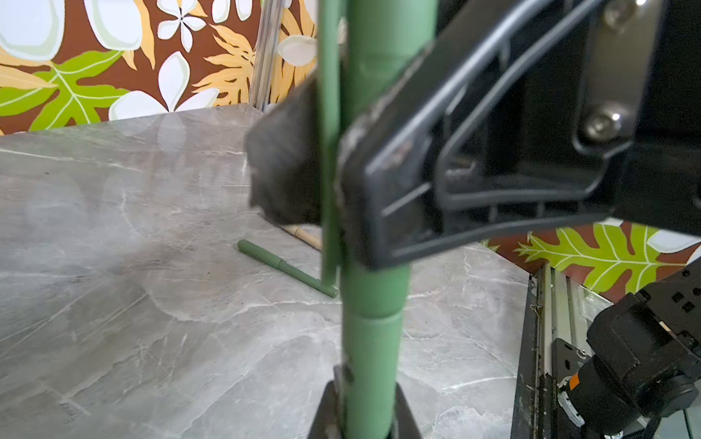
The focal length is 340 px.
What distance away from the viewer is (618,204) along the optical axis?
3.28 inches

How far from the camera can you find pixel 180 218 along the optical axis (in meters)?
0.446

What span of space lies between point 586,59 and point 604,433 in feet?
1.443

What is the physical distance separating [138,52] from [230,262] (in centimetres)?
39.5

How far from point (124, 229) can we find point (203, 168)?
6.73 inches

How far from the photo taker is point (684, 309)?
303mm

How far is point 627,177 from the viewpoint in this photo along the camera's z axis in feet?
0.264

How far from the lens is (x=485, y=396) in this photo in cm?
38.0

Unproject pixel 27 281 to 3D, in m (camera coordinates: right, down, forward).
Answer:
(-0.295, 0.052, 0.323)

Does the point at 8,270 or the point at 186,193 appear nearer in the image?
the point at 8,270

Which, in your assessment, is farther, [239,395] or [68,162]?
[68,162]

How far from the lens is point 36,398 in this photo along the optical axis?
10.20 inches

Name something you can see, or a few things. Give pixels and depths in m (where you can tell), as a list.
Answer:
- tan pen (304, 234)
- green pen cap (389, 13): 0.042 m
- capped green pen (287, 267): 0.425 m

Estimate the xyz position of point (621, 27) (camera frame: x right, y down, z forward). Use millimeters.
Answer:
(53, -35, 64)

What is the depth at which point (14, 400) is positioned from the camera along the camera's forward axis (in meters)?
0.255

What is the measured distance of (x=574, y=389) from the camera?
0.379 meters
